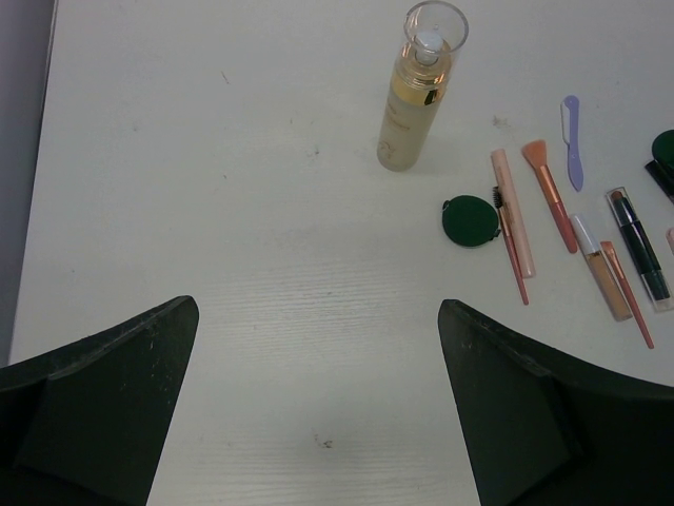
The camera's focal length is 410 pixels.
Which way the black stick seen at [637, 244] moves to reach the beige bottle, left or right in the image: left.
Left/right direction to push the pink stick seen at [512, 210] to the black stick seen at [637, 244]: right.
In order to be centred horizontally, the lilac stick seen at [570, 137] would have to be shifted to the left.
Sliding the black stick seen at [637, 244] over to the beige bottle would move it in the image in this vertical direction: up.
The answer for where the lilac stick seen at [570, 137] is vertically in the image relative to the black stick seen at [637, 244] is up.
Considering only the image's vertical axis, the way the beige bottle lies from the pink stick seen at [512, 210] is up.
